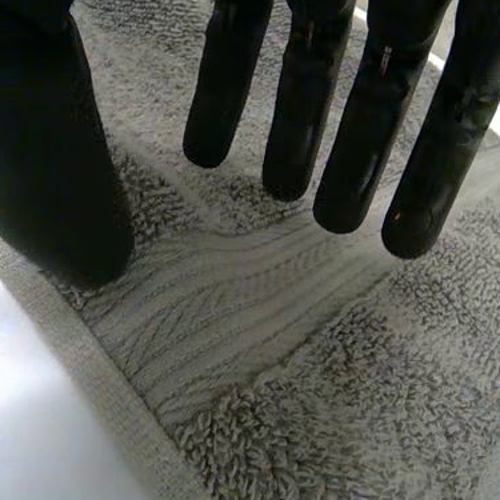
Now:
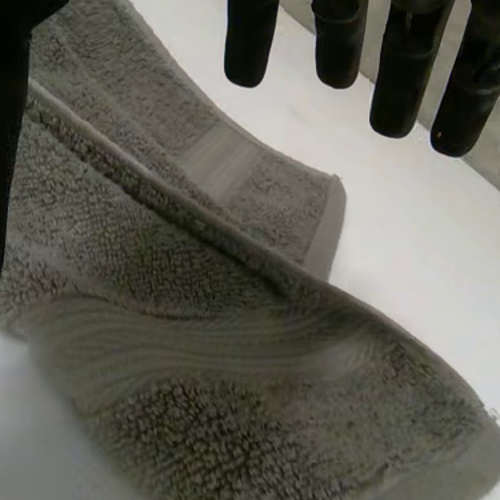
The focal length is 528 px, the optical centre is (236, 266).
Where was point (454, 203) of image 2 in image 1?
out of view
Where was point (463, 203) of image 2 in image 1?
out of view
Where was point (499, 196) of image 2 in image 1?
out of view
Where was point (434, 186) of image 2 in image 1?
out of view
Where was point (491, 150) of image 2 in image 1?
out of view
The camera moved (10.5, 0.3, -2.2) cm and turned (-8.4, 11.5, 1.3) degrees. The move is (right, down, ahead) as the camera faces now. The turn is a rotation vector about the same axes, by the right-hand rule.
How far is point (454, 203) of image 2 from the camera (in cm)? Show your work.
Same point in image 1: out of view, so can't triangulate
Depth ~ 50.3 cm
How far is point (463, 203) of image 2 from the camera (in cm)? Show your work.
Same point in image 1: out of view, so can't triangulate
Depth ~ 51.4 cm
